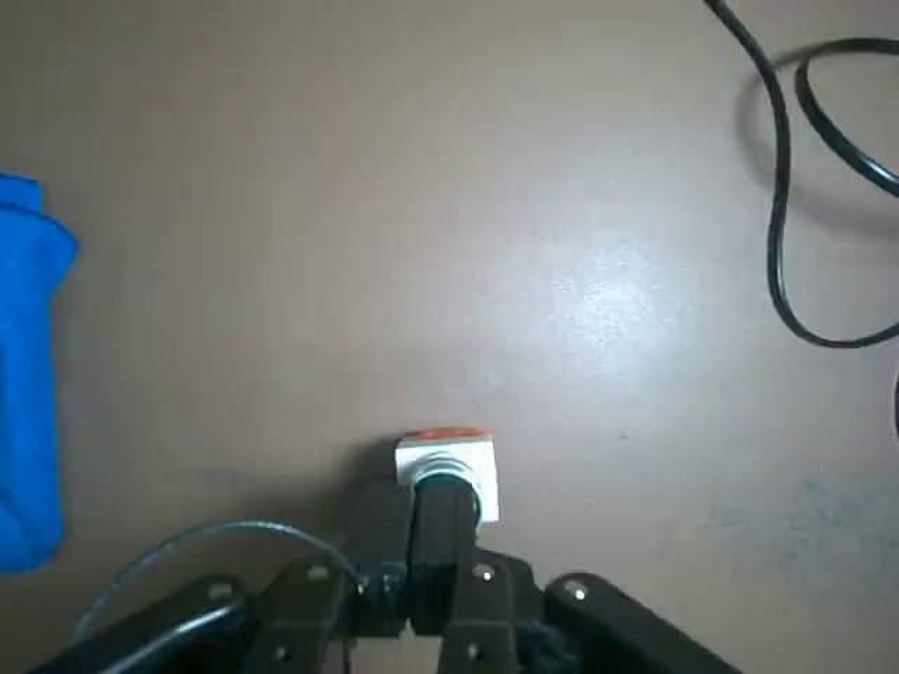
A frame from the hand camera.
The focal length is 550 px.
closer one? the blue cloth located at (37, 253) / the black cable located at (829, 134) the black cable
